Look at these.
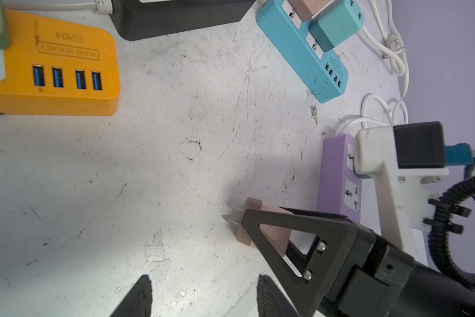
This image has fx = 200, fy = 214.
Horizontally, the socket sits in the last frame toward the left.
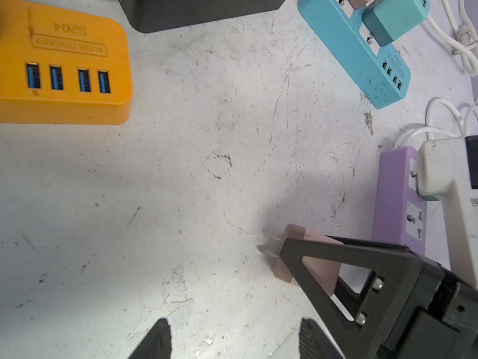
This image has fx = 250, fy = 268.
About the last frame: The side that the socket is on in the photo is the left.
